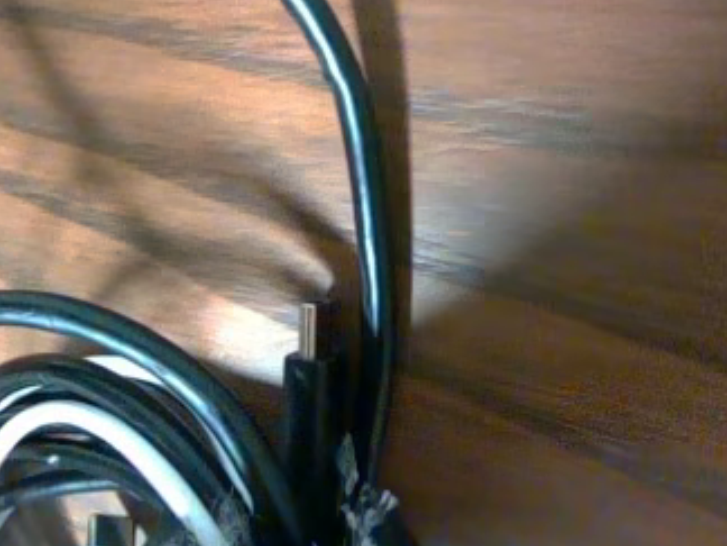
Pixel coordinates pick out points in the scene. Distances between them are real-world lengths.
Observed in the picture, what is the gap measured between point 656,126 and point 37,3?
90mm

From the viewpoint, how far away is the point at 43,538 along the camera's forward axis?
12.6 cm

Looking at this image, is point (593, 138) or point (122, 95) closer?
point (593, 138)

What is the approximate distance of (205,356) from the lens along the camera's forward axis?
0.107 meters

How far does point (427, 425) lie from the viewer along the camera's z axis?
3.74 inches

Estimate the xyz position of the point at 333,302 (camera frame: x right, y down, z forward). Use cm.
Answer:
(-0.4, 0.4, 9.8)

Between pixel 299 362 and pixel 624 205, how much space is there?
0.042 m

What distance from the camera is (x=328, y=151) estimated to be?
0.310 ft

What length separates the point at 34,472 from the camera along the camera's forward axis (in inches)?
4.39

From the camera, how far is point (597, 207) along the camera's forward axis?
8.3 centimetres

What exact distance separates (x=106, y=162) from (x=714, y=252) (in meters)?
0.081

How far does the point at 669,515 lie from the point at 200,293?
0.066m

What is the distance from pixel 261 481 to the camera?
85 mm

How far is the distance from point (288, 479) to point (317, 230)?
0.106 ft

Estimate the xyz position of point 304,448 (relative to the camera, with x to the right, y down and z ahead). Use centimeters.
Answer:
(-0.8, 2.2, 9.2)

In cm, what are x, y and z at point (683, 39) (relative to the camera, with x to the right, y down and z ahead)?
(3.1, -2.3, 7.8)

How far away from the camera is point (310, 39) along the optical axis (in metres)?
0.089

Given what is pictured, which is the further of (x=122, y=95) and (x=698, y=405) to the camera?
(x=122, y=95)

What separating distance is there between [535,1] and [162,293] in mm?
64

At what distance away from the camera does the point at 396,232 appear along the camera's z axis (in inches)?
3.65
